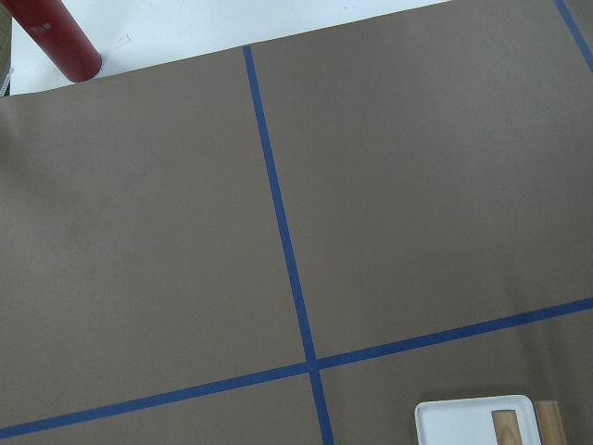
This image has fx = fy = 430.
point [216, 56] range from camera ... 0.56m
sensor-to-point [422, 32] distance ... 0.54m
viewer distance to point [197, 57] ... 0.56m
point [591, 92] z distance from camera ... 0.50m
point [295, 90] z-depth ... 0.53m
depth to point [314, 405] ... 0.41m
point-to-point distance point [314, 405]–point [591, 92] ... 0.47m
